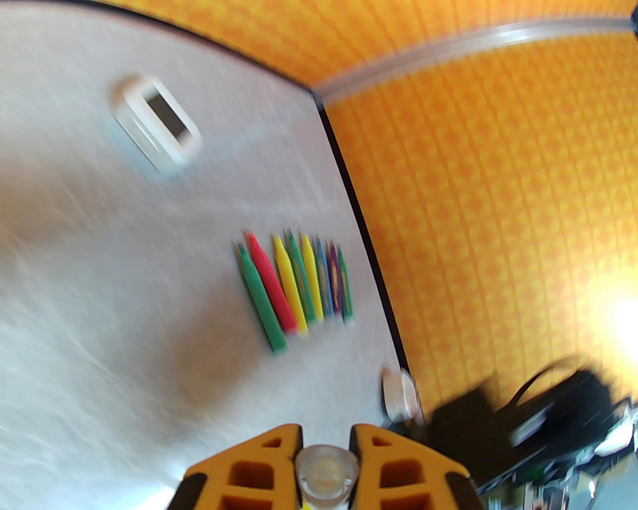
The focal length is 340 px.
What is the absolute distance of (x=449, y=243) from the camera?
2.263 ft

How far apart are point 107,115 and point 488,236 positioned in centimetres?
70.0

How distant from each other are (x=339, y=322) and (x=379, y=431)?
42.1cm

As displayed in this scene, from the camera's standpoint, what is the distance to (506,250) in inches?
25.20

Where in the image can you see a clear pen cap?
[326,471]

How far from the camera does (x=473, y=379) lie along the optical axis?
28.78 inches

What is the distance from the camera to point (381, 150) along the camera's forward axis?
702 millimetres

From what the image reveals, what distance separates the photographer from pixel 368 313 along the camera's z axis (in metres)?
0.613

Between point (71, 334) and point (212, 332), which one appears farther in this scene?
point (212, 332)

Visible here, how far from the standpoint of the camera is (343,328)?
504mm

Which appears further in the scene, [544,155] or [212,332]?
[544,155]

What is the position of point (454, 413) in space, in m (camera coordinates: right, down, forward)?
(0.055, 0.058, 0.116)

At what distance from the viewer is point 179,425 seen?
0.718 ft

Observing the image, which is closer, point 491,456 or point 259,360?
point 491,456

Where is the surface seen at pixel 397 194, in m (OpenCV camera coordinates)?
(0.173, -0.162, 0.712)

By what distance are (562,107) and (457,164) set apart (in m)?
0.306

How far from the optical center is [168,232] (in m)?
0.261

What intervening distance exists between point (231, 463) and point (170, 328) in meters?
0.200
